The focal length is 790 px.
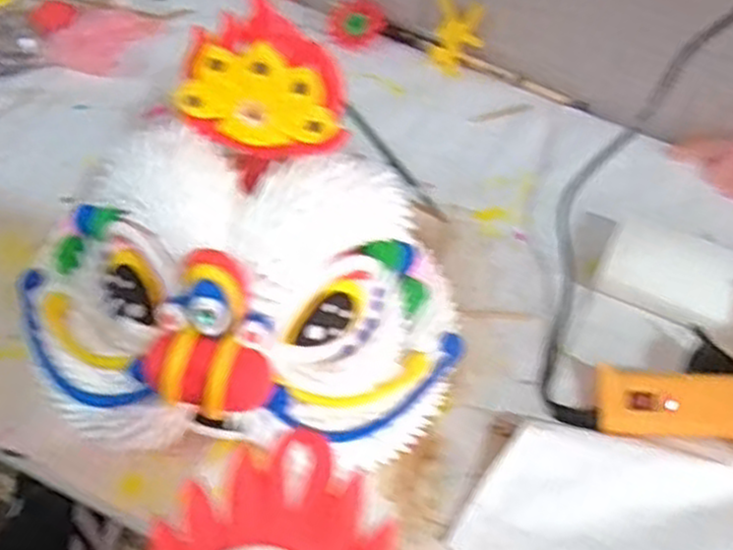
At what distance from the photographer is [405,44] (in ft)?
2.175

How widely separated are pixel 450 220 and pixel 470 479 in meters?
0.194

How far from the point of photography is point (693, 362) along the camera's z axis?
17.56 inches

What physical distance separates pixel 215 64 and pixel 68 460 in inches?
8.83

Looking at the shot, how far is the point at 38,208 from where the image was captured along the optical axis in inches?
21.44

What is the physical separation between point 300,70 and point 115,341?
0.160 m

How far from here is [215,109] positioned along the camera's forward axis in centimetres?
38.1

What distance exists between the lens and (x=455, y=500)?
42.1 cm

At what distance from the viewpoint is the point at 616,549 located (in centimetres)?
40.2

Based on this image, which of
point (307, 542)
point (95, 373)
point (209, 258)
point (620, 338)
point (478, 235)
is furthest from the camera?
point (478, 235)

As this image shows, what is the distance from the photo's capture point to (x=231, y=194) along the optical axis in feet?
1.216

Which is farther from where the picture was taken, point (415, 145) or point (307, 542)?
point (415, 145)

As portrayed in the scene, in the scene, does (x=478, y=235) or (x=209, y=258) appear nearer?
(x=209, y=258)

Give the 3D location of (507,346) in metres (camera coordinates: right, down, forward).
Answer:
(0.088, 0.045, 0.489)

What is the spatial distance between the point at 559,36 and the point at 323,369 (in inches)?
14.28

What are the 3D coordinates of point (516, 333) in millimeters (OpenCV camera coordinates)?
(95, 37, 496)

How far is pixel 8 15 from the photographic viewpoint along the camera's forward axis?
25.45 inches

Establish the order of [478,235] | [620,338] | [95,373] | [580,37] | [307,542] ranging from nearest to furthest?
[307,542] < [95,373] < [620,338] < [478,235] < [580,37]

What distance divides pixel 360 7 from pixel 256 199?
0.356 metres

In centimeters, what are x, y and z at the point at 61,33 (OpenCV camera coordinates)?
(-24.1, -19.1, 63.0)

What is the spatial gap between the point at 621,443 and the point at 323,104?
0.247m

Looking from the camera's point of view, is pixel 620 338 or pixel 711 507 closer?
pixel 711 507

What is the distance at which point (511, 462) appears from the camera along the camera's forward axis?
1.383 feet
